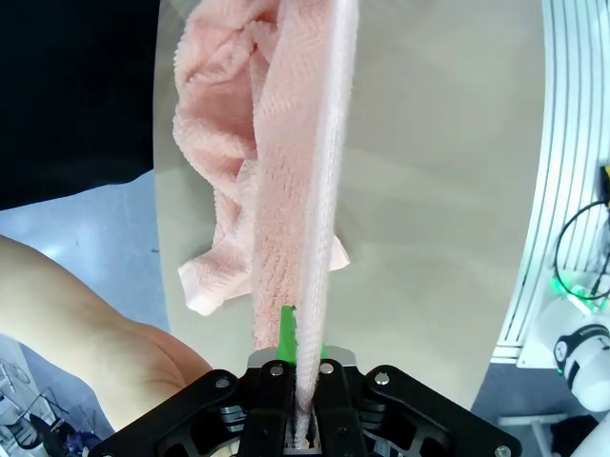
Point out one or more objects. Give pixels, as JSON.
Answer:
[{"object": "towel", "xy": [300, 229]}]

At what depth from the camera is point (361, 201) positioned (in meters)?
0.483

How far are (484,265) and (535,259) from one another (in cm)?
21.8

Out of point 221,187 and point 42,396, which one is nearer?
point 221,187

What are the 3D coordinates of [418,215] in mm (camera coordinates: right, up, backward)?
(163, 26, -471)

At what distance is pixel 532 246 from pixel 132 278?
1.840 metres

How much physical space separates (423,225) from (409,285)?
9.6cm

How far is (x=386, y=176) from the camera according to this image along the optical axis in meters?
0.465

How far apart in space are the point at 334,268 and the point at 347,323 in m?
0.105

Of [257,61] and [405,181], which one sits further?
[405,181]

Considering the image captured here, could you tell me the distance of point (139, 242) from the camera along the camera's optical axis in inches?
65.42

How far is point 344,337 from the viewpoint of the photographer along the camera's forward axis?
55.4cm

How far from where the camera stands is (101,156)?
0.463 metres

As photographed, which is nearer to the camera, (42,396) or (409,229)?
(409,229)

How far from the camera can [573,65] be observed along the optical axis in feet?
1.473

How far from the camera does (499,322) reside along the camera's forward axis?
0.487m

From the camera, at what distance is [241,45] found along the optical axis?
41.9 cm

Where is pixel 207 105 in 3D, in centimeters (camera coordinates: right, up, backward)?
(-13.3, 17.8, -44.3)
